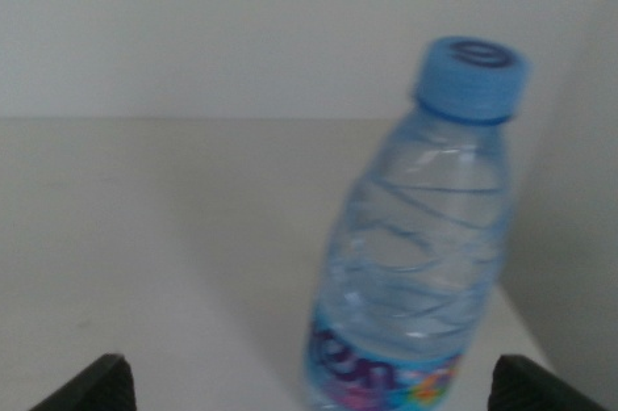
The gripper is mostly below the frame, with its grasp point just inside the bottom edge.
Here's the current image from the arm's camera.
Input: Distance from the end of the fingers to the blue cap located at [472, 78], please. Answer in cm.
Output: about 10.0 centimetres
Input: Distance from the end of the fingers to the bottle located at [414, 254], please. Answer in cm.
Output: about 9.0 centimetres
